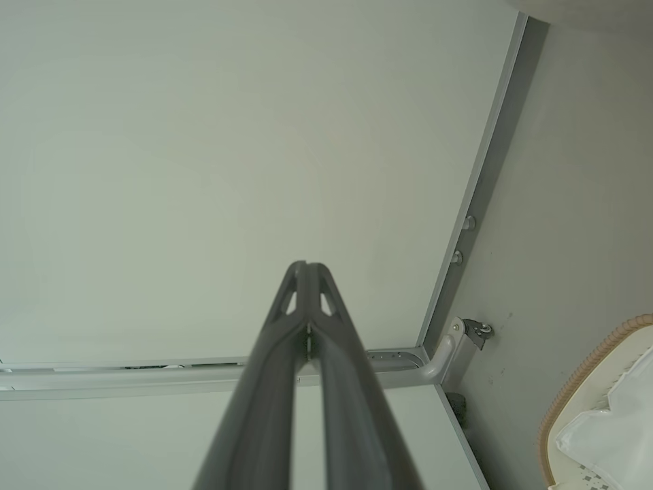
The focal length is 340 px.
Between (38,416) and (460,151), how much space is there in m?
1.078

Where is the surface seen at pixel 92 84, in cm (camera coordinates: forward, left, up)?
(51.2, 38.9, 26.8)

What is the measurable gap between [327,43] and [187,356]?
0.810 m

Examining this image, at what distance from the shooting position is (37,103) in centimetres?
50.6

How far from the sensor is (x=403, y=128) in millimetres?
644

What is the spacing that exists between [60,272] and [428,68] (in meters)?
0.851

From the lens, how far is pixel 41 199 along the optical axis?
587 millimetres

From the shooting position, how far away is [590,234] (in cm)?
54.4

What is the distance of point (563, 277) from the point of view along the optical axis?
0.595 m

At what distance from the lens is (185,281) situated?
74.4 centimetres

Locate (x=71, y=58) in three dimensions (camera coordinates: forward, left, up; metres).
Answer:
(0.486, 0.409, 0.300)

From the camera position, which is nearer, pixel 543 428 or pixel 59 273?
pixel 543 428

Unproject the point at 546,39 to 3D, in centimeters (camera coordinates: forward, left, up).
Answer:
(61.3, -39.4, 36.8)

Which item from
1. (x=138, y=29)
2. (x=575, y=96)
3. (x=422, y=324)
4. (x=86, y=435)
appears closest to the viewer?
(x=138, y=29)

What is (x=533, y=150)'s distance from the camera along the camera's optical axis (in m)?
0.654

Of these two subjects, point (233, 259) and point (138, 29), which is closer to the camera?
point (138, 29)

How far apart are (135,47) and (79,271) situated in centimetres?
47.9

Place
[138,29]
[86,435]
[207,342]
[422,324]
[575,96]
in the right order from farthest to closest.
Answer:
[422,324]
[207,342]
[86,435]
[575,96]
[138,29]

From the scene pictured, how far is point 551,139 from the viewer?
612 mm

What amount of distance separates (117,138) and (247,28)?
0.297m

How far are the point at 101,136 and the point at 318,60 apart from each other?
1.328ft

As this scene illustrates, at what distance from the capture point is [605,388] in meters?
0.398

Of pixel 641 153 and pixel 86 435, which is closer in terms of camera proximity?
pixel 641 153
